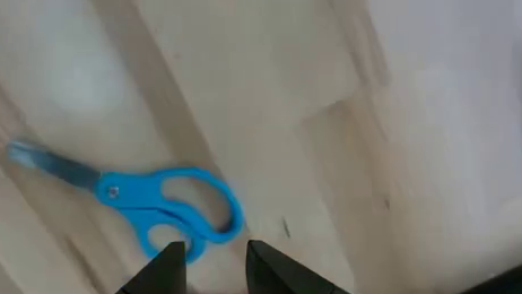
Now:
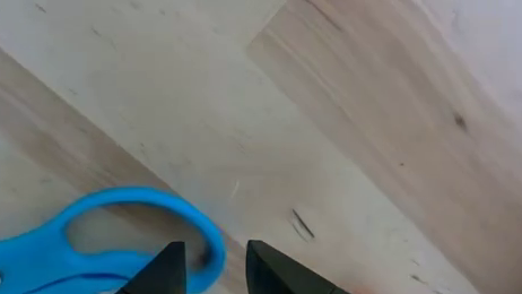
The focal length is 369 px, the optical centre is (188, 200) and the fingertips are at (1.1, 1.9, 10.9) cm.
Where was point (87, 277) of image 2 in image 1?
[161, 212]
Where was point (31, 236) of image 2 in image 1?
[142, 178]
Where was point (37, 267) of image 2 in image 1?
[139, 195]
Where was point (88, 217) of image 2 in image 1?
[175, 179]
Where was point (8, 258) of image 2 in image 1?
[125, 185]
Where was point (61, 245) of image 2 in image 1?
[155, 189]
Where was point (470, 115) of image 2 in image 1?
[394, 202]
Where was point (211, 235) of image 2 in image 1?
[237, 212]
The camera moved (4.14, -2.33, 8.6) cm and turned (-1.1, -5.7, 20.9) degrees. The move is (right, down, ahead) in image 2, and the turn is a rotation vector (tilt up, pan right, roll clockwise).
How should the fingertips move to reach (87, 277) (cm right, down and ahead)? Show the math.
Same point in image 1: (161, 212)
Lens distortion: small
With the camera's turn undone = (161, 212) rotated by (1.1, 5.7, -20.9) degrees = (202, 207)
Shift in x = 202 − 87 = 115 px
Pixels from centre = 202 − 188 = 14 px
Depth = (focal length × move right − pixels from centre × move ahead) / shift = (369 × 4.14 − 14 × 8.6) / 115 = (1527.66 − 120.4) / 115 = 1407.26 / 115 = 12.2 cm
Right of the camera = (x − centre x) × depth / focal length = (87 − 188) × 12.2 / 369 = -3.3 cm
Down from the camera = (y − centre y) × depth / focal length = (277 − 200) × 12.2 / 369 = 2.5 cm
Offset = (right, down, depth) − fingertips = (-3.3, 2.5, 12.2) − (1.1, 1.9, 10.9) = (-4.4, 0.6, 1.3) cm
Between the fingers? maybe
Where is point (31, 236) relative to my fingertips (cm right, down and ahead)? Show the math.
Same point in image 1: (142, 178)
Lens distortion: small
With the camera's turn undone = (142, 178) rotated by (1.1, 5.7, -20.9) degrees = (172, 182)
Shift in x = 172 − 31 = 141 px
Pixels from centre = 172 − 188 = -16 px
Depth = (focal length × move right − pixels from centre × move ahead) / shift = (369 × 4.14 − (-16) × 8.6) / 141 = (1527.66 − (-137.6)) / 141 = 1665.26 / 141 = 11.8 cm
Right of the camera = (x − centre x) × depth / focal length = (31 − 188) × 11.8 / 369 = -5.0 cm
Down from the camera = (y − centre y) × depth / focal length = (236 − 200) × 11.8 / 369 = 1.2 cm
Offset = (right, down, depth) − fingertips = (-5.0, 1.2, 11.8) − (1.1, 1.9, 10.9) = (-6.1, -0.7, 0.9) cm
Between the fingers? no
